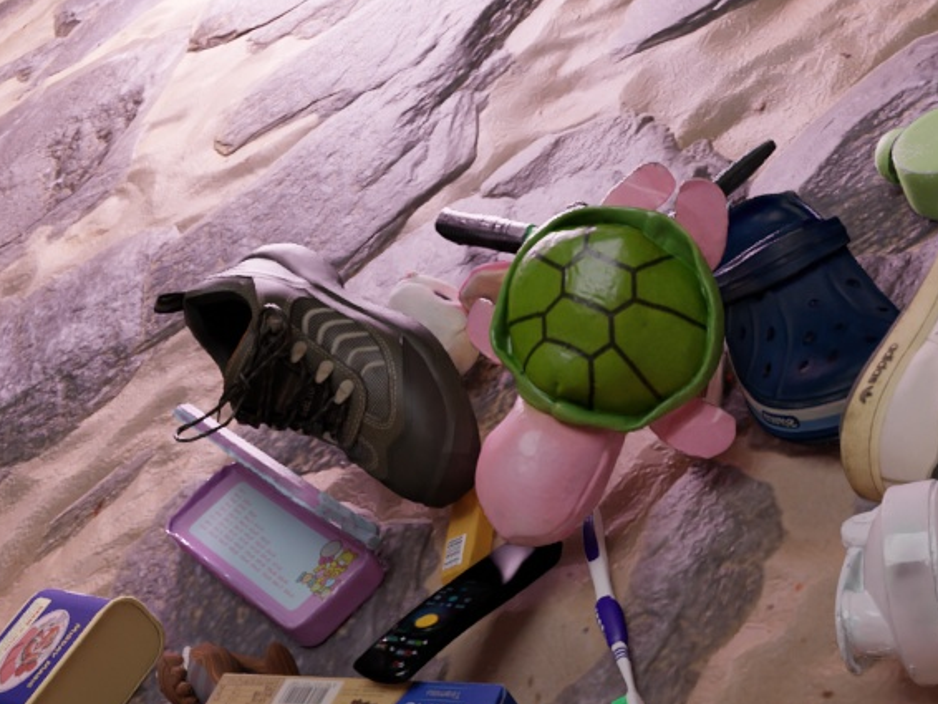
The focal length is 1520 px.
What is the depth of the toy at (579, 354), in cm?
89.0
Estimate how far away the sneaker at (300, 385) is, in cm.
95.2
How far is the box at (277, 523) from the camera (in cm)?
100.8
